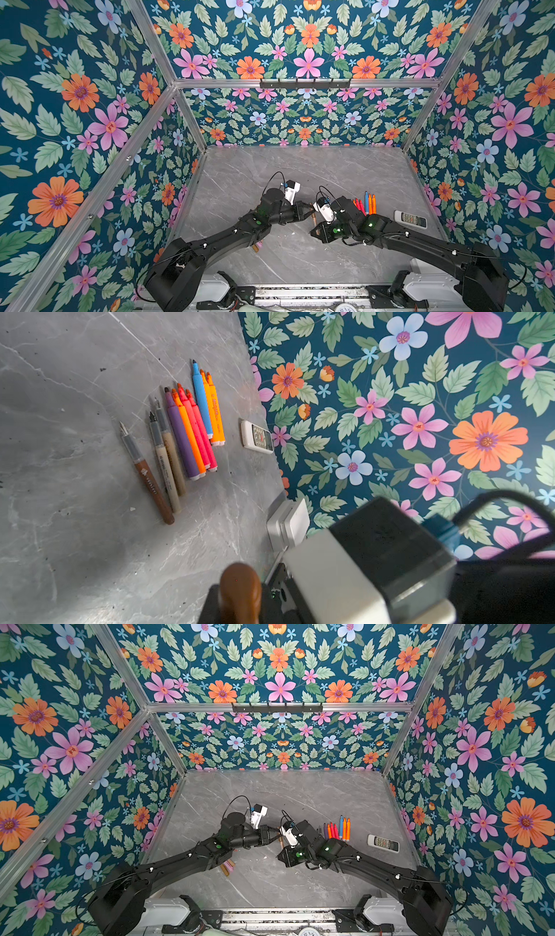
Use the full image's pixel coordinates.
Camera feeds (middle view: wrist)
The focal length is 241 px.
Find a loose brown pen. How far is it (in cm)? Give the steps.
Location: (150, 481)
Opposite edges: (119, 424), (171, 523)
Size in the image = √((171 − 119)² + (523 − 424)²) = 112 px
Real size ≈ 12.1 cm
Distance = focal length × real size ÷ size in the image = 241 × 12.1 ÷ 112 = 26.0 cm
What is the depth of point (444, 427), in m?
0.535
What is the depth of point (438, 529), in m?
0.089
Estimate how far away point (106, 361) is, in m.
0.264
